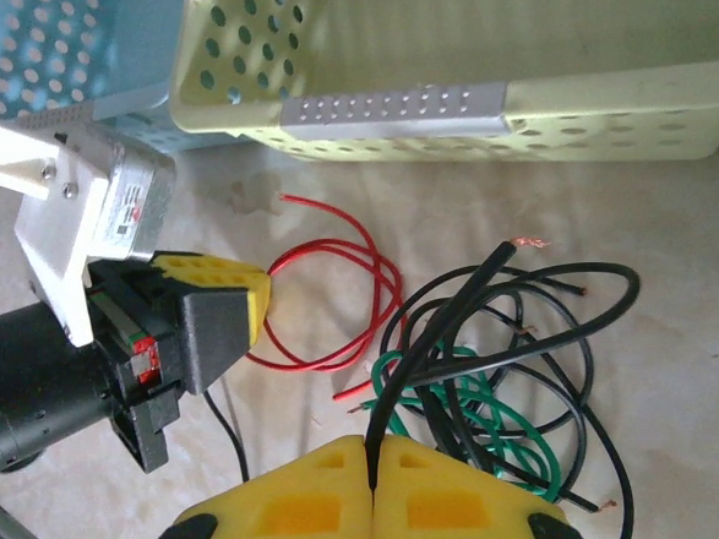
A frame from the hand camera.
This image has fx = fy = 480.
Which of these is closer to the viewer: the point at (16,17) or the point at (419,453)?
the point at (419,453)

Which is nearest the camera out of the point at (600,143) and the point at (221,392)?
the point at (600,143)

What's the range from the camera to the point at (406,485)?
around 7.1 cm

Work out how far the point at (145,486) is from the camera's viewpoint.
around 30.6 cm

